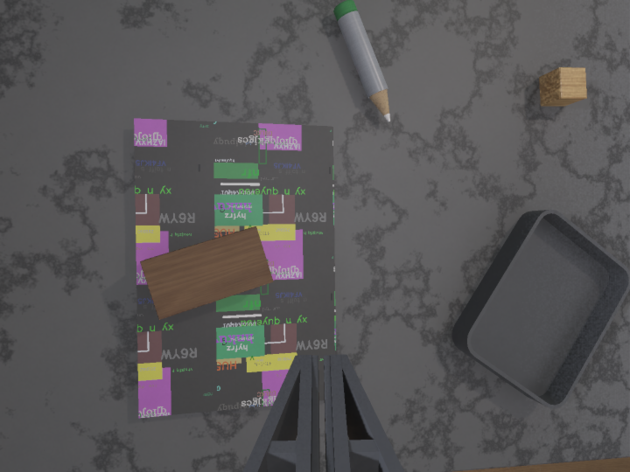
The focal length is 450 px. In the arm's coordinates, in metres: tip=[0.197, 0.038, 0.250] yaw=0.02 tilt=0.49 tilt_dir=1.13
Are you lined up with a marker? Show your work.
Marker: pixel (362, 55)
Spot straight below the gripper: (245, 275)
Error right in the picture ≈ 0.086 m
Error up in the picture ≈ 0.147 m
Picture right, in the arm's axes = (cos(yaw), sin(yaw)) = (cos(0.02), sin(0.02)) = (1.000, 0.020)
Picture up, in the arm's axes = (-sin(yaw), cos(yaw)) = (-0.020, 1.000)
Move = error right · picture right + error up · picture up = 0.086 · (1.000, 0.020) + 0.147 · (-0.020, 1.000) = (0.083, 0.149) m
Target = tip + move = (0.197, 0.038) + (0.083, 0.149) = (0.280, 0.187) m
Length of the move = √(0.083² + 0.149²) = 0.171 m
Lined up (within 0.02 m)? 0.171 ≥ 0.02, so no
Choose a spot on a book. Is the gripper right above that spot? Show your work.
Book: pixel (220, 198)
Spot straight below the gripper: (245, 275)
Error right in the picture ≈ -0.013 m
Error up in the picture ≈ 0.049 m
Picture right, in the arm's axes = (cos(yaw), sin(yaw)) = (cos(0.02), sin(0.02)) = (1.000, 0.020)
Picture up, in the arm's axes = (-sin(yaw), cos(yaw)) = (-0.020, 1.000)
Move = error right · picture right + error up · picture up = -0.013 · (1.000, 0.020) + 0.049 · (-0.020, 1.000) = (-0.014, 0.049) m
Target = tip + move = (0.197, 0.038) + (-0.014, 0.049) = (0.183, 0.087) m
Length of the move = √((-0.014)² + 0.049²) = 0.051 m
Lined up (within 0.02 m)? 0.051 ≥ 0.02, so no
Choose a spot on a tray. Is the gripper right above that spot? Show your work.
Tray: pixel (542, 307)
Spot straight below the gripper: (245, 275)
Error right in the picture ≈ 0.236 m
Error up in the picture ≈ -0.038 m
Picture right, in the arm's axes = (cos(yaw), sin(yaw)) = (cos(0.02), sin(0.02)) = (1.000, 0.020)
Picture up, in the arm's axes = (-sin(yaw), cos(yaw)) = (-0.020, 1.000)
Move = error right · picture right + error up · picture up = 0.236 · (1.000, 0.020) + (-0.038) · (-0.020, 1.000) = (0.237, -0.033) m
Target = tip + move = (0.197, 0.038) + (0.237, -0.033) = (0.434, 0.005) m
Length of the move = √(0.237² + (-0.033)²) = 0.239 m
Lined up (within 0.02 m)? 0.239 ≥ 0.02, so no
